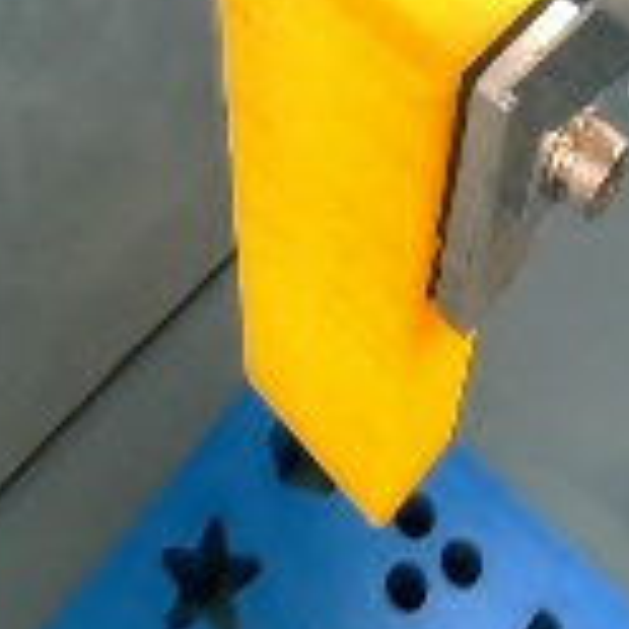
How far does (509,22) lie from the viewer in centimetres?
11.9

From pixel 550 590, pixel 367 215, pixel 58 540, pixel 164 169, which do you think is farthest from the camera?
pixel 164 169

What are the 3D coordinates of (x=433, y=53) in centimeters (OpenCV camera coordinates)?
(1.7, -2.8, 11.6)

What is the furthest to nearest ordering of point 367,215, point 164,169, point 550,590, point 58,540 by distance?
point 164,169 > point 58,540 > point 550,590 > point 367,215

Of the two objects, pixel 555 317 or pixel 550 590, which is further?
pixel 555 317

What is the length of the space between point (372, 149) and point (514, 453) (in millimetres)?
334

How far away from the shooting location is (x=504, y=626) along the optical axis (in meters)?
0.341

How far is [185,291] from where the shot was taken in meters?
0.485

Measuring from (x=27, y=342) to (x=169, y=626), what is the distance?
0.496 ft

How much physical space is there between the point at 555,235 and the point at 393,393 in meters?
0.384

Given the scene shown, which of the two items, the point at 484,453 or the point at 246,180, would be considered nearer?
the point at 246,180

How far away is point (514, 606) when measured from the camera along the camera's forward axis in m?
0.346

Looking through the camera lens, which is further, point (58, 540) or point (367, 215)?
point (58, 540)

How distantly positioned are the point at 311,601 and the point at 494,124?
0.866 feet

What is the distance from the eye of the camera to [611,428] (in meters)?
0.444

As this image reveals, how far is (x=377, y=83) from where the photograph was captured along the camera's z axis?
12.2cm

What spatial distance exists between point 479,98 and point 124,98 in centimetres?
36.9

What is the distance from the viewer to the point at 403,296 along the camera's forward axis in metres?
0.140

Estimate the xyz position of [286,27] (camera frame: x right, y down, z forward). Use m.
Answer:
(-0.005, -0.036, 0.132)

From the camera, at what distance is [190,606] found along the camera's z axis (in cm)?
37.5

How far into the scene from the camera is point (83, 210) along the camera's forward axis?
0.442 meters

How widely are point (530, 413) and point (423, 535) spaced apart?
0.098 metres

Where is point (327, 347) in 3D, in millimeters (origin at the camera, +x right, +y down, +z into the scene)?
(3, 5, 166)
